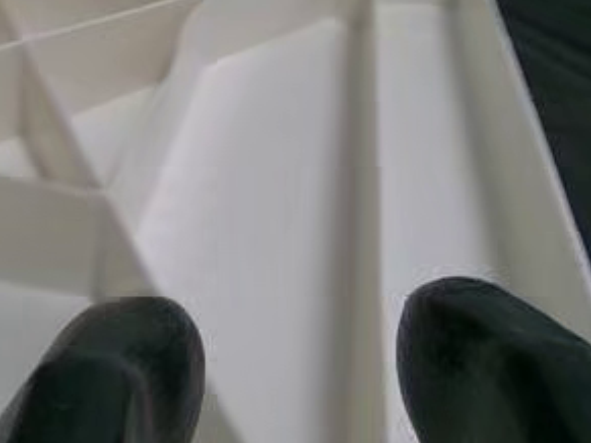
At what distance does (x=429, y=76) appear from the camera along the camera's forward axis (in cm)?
32.3

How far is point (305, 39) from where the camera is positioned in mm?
342

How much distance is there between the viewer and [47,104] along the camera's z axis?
217 mm

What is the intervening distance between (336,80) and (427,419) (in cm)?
22.2

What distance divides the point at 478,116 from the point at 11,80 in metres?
0.161

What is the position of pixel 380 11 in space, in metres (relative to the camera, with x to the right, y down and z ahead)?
(0.039, -0.096, 0.385)

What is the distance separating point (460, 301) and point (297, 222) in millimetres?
133

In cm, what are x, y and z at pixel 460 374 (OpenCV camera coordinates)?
(1.7, 1.6, 8.5)

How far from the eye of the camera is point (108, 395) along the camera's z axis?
0.068m

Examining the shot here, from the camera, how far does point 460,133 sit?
0.935ft

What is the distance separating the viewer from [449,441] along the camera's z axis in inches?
3.54

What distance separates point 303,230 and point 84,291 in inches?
2.47

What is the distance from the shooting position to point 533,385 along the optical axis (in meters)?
0.072

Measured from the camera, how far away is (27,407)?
2.64 inches

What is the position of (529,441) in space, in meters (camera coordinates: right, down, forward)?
(0.019, 0.018, 0.068)

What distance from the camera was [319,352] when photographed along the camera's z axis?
18.1cm
